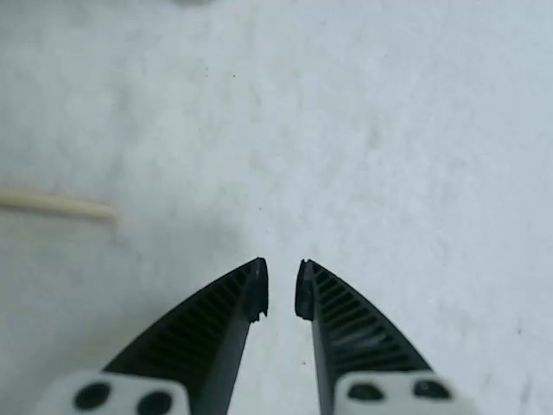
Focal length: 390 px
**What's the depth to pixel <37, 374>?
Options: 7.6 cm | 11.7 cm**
11.7 cm

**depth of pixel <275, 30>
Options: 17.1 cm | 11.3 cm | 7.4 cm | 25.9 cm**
17.1 cm

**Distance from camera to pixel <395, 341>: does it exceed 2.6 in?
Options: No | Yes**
Yes

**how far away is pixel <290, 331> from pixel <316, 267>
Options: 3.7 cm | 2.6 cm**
3.7 cm

